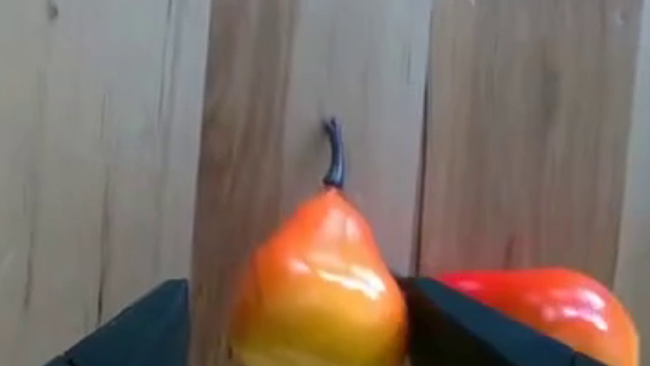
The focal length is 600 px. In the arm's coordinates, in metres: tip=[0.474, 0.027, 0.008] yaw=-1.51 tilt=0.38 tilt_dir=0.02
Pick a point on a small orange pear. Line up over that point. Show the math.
Small orange pear: at (320, 302)
Spot straight below the gripper: (308, 298)
Gap right in the picture ≈ -0.001 m
Gap up in the picture ≈ 0.002 m
Picture right, in the arm's axes = (cos(yaw), sin(yaw)) = (cos(-1.51), sin(-1.51)) = (0.061, -0.998)
Picture up, in the arm's axes = (-sin(yaw), cos(yaw)) = (0.998, 0.061)
Move = gap right × picture right + gap up × picture up = -0.001 × (0.061, -0.998) + 0.002 × (0.998, 0.061) = (0.002, 0.001) m
New position = tip + move = (0.474, 0.027) + (0.002, 0.001) = (0.476, 0.028) m
Distance to move = √(0.002² + 0.001²) = 0.002 m
Lined up before the move (within 0.02 m)? 0.002 < 0.02, so yes
